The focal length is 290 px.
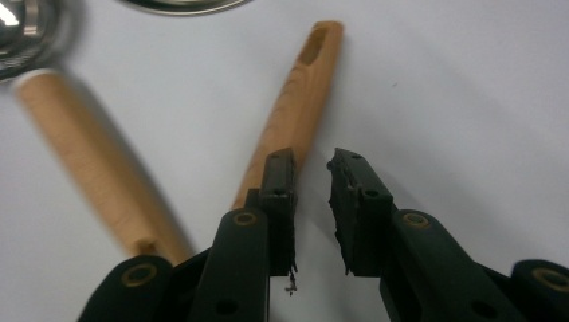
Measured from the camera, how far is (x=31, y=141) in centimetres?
14.7

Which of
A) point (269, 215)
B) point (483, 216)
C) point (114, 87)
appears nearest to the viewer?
point (269, 215)

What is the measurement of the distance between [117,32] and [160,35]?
0.079ft

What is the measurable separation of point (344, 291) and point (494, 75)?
4.90 inches

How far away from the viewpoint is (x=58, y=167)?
0.143 meters

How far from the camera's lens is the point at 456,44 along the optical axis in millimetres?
144

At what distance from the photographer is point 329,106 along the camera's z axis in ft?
0.464

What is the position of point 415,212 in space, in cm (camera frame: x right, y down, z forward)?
(3.4, 1.3, 7.5)

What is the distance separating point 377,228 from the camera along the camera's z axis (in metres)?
0.076

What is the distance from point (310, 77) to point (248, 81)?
32 mm

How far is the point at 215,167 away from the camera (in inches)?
5.46

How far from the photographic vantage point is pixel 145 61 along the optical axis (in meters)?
0.151

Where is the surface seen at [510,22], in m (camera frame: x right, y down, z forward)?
(0.113, -0.069, 0.145)

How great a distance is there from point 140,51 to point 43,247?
10.7 cm

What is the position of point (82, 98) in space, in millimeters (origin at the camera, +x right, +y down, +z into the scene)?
(-104, -32, 149)

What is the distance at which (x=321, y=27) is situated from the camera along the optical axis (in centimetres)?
14.7

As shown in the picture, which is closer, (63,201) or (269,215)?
(269,215)

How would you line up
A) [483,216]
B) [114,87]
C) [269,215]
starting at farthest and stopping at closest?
1. [114,87]
2. [483,216]
3. [269,215]

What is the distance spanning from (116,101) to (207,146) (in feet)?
0.179

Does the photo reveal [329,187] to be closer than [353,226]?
No

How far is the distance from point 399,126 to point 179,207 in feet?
0.361

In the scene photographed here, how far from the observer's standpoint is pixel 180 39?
6.01 inches

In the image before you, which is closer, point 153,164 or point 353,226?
point 353,226
